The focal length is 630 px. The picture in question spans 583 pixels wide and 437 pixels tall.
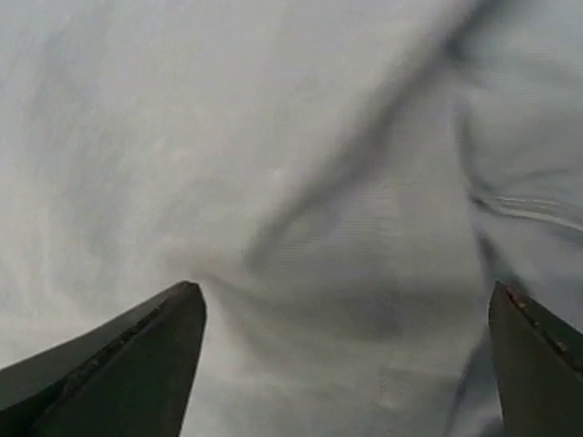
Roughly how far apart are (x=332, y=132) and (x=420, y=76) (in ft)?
0.092

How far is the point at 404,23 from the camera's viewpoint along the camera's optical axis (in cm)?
15.6

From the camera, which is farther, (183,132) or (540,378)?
(183,132)

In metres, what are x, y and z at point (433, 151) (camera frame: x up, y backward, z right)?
(0.018, -0.163, 0.038)

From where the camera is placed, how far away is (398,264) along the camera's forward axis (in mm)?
175

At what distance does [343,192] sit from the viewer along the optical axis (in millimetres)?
174

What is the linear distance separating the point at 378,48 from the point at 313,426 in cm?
11.7

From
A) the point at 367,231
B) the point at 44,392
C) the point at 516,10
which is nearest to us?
the point at 44,392

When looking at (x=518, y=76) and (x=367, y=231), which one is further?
(x=367, y=231)

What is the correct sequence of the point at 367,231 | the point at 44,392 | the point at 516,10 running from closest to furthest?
the point at 44,392 → the point at 516,10 → the point at 367,231

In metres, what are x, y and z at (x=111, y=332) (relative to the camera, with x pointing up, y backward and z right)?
(-0.020, -0.113, -0.031)

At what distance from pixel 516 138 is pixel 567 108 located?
0.048ft

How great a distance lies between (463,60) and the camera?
0.154 metres

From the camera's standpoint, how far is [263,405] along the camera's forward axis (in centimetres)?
20.2

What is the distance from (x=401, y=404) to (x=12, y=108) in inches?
5.77

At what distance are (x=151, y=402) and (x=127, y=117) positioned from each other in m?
0.096

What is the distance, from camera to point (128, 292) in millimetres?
204

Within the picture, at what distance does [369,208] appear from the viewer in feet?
0.567

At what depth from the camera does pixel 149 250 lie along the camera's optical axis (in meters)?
0.198

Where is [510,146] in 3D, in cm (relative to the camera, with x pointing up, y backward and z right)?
(1.9, -15.6, 5.6)

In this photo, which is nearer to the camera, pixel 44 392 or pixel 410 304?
pixel 44 392

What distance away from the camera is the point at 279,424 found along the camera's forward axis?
0.664 feet

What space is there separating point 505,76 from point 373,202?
48 millimetres
